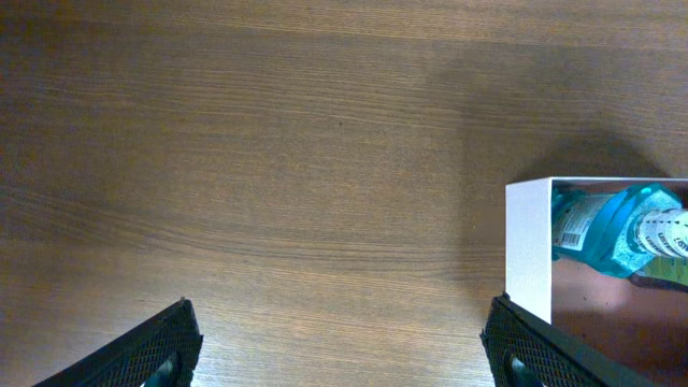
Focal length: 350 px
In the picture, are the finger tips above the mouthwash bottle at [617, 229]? No
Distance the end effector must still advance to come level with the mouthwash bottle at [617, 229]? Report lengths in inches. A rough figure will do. 6 inches
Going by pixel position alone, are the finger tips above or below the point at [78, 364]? Above
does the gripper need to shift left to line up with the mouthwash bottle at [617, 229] No
